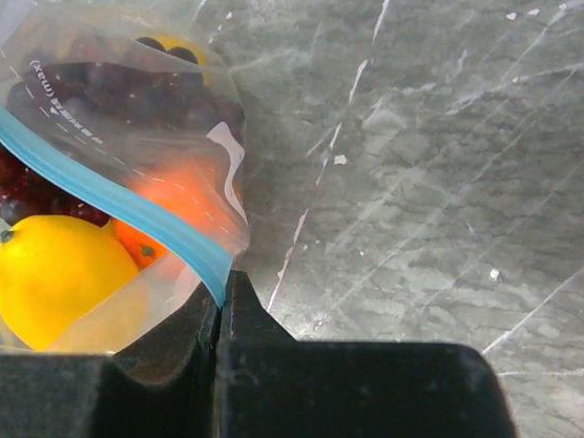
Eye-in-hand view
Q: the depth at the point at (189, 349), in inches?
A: 3 in
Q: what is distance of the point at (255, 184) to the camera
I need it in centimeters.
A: 31 cm
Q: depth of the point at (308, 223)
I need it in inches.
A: 12 in
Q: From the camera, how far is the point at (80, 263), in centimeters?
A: 20 cm
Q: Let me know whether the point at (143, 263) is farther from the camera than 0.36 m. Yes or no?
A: No
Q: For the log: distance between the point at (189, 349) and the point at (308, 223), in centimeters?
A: 22 cm
